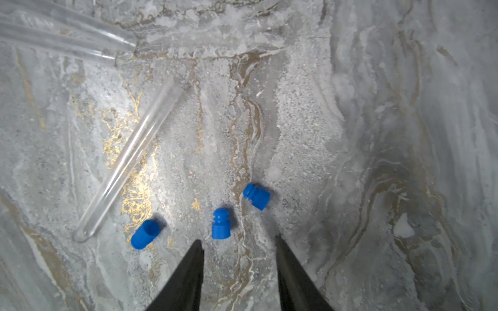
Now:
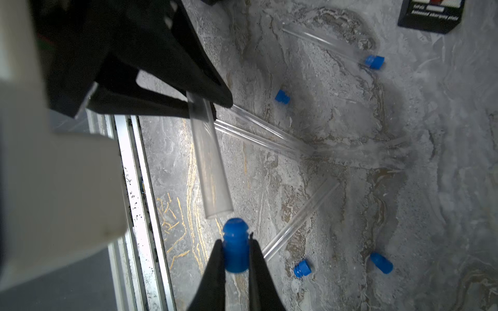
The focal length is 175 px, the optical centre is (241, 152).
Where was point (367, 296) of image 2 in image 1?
[247, 248]
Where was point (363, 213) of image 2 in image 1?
[230, 130]
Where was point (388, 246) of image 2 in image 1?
[269, 170]
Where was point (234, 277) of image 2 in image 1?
[50, 272]
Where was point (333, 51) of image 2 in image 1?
out of view
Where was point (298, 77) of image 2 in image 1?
out of view
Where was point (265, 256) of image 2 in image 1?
[92, 228]
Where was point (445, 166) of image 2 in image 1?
[341, 32]
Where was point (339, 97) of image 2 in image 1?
out of view
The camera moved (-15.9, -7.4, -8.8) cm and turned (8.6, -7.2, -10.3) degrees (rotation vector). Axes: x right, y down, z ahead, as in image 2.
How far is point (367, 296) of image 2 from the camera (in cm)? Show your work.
Match in image 1: (247, 248)
Lens distortion: small, but non-square pixels can throw off triangulation
Depth: about 23.0 cm
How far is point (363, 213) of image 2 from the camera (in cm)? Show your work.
Match in image 1: (230, 130)
Lens distortion: small
With the camera's turn undone = (230, 130) rotated by (-8.6, 7.2, 10.3) degrees = (254, 157)
Disparity in x = 254 - 363 = -109 px
Pixels from centre = 254 - 241 = 13 px
Depth = (focal length * move right - pixels from centre * move ahead) / disparity = (175 * (-15.9) - 13 * (-8.8)) / (-109) = (-2782.5 - (-114.4)) / (-109) = -2668.1 / (-109) = 24.5 cm
